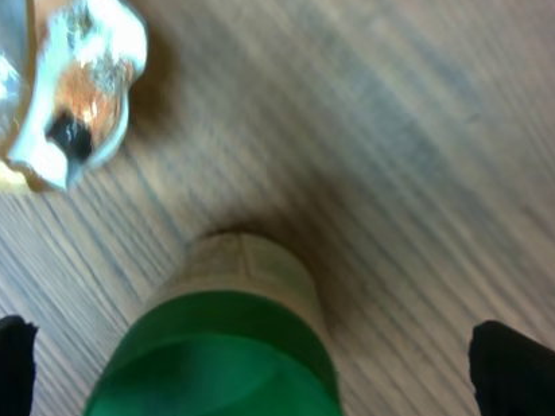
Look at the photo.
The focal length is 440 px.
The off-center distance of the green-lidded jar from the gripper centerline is 0.009 metres to the left.
